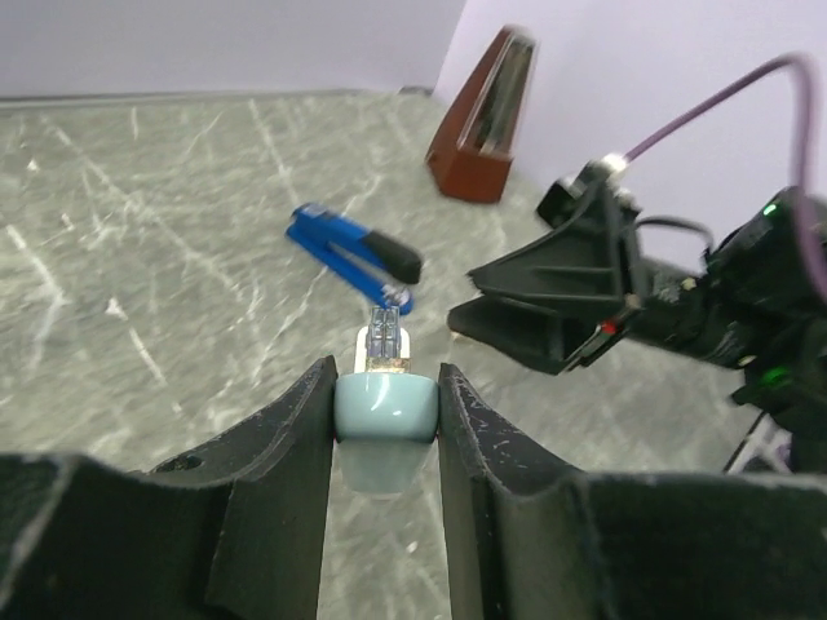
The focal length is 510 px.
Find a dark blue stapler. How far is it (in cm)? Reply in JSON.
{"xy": [343, 244], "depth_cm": 48.9}
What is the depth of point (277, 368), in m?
0.413
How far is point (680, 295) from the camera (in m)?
0.311
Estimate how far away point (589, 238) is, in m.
0.304
